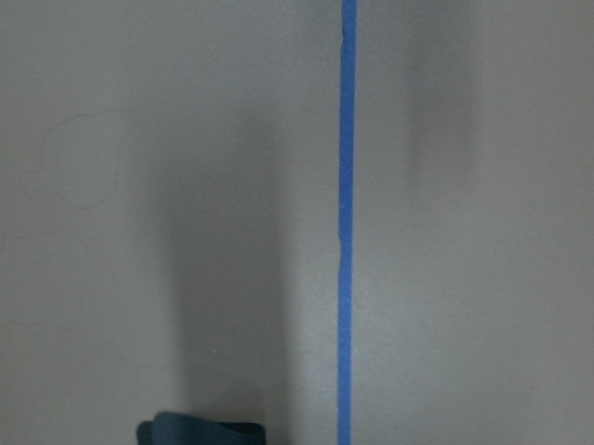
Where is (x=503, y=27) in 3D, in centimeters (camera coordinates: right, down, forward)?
(12.7, -11.9, 26.2)

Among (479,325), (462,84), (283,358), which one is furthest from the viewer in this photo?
(283,358)

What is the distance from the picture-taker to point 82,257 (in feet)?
1.088

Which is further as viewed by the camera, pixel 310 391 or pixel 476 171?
pixel 310 391

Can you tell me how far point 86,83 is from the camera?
0.309m

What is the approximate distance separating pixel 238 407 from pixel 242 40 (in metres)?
0.269

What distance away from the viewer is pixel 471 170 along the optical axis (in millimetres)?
278

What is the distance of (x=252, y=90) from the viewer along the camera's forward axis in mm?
292

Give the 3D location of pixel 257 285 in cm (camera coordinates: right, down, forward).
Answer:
(-2.9, 4.7, 31.3)

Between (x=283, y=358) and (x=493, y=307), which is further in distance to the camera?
(x=283, y=358)

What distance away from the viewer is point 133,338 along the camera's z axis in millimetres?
336

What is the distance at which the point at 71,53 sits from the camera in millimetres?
308

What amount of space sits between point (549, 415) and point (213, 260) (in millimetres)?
260

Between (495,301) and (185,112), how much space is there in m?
0.250

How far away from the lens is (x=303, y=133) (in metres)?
0.291

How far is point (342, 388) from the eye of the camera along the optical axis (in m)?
0.315

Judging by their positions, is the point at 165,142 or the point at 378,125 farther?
the point at 165,142

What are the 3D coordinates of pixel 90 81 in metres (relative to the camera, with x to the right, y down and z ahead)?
(-0.149, -0.101, 0.309)

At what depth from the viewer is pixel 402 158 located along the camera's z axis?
0.283m

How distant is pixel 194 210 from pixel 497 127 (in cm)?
21.2

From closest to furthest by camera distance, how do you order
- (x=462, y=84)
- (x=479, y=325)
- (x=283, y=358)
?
(x=462, y=84), (x=479, y=325), (x=283, y=358)

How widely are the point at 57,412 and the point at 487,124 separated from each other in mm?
401

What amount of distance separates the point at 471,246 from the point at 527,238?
35mm
